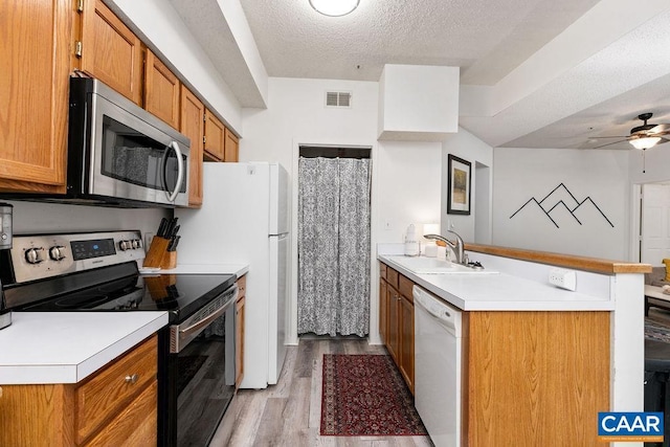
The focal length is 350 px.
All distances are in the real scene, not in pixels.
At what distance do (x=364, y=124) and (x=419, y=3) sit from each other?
1.33m

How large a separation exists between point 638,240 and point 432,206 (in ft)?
12.6

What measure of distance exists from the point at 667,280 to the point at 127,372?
6.02 meters

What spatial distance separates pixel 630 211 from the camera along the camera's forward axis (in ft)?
16.8

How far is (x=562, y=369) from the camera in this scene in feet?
4.63

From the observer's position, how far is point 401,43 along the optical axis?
275cm

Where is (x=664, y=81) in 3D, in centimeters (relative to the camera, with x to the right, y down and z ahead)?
(251, -108, 266)

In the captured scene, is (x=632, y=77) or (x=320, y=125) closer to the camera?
(x=632, y=77)

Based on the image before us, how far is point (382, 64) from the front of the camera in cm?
311

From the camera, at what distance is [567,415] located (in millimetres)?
1404

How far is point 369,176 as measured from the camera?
356 centimetres

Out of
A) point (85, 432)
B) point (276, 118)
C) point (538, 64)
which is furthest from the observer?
point (276, 118)

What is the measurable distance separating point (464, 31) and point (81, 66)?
2443 millimetres

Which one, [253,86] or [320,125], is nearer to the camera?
[253,86]

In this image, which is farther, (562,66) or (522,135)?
(522,135)

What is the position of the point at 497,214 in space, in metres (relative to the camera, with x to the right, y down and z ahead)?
(2.31, -0.13, 4.95)

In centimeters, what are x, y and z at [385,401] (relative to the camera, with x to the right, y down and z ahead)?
(34, 118, 232)

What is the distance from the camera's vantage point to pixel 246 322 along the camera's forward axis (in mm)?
2422

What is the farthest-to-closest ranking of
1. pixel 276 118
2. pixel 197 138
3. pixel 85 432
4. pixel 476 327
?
1. pixel 276 118
2. pixel 197 138
3. pixel 476 327
4. pixel 85 432

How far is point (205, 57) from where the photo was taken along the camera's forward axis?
2.33 metres

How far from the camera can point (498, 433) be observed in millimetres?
1397

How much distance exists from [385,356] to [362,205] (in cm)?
145

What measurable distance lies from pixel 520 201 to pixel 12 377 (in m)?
5.43
